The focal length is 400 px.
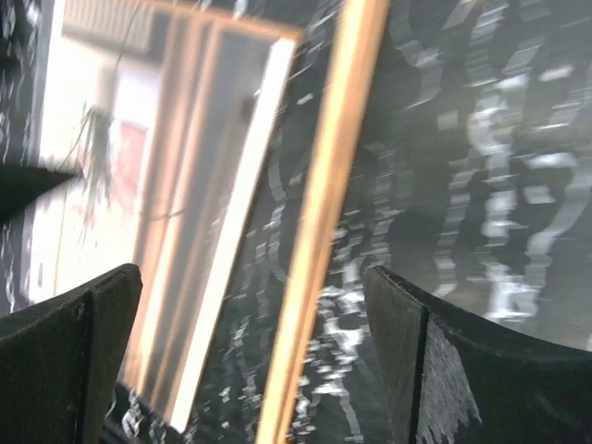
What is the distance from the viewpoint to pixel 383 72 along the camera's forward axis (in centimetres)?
27.4

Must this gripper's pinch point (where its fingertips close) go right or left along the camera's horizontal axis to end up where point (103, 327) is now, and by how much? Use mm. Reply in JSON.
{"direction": "left", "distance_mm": 38}

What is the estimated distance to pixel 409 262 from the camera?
285 mm

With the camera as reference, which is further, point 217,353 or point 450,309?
point 217,353

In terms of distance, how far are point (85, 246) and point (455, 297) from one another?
394 millimetres

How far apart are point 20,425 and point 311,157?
0.258 metres

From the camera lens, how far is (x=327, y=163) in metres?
0.290

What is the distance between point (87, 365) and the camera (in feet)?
0.333

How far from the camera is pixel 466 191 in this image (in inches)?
10.29

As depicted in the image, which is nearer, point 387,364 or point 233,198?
point 387,364

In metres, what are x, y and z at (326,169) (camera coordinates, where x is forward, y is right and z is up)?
(0.291, 0.022, 0.038)

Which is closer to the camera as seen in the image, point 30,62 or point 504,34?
point 504,34

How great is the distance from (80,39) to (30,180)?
28.0 centimetres

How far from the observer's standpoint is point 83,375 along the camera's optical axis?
0.100m

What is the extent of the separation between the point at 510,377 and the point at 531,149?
218 millimetres

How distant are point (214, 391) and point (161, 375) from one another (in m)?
0.070

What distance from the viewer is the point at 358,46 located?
10.92 inches

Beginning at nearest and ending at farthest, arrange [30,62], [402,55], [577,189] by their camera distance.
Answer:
[577,189]
[402,55]
[30,62]

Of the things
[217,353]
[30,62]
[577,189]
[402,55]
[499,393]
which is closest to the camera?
[499,393]

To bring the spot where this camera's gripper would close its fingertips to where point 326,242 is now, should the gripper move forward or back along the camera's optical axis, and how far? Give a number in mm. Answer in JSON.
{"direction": "forward", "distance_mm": 163}

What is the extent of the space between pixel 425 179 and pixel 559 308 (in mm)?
110

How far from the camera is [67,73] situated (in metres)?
0.421

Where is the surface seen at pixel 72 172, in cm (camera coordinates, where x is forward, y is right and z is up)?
(21.8, -12.6, 2.8)

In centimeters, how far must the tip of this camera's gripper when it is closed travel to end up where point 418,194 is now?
16.6

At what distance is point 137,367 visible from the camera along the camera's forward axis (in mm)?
438

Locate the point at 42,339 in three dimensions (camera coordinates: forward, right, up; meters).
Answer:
(0.081, -0.054, -0.025)

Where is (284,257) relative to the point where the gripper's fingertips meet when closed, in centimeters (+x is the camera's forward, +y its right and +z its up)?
(18.3, 0.7, -1.0)
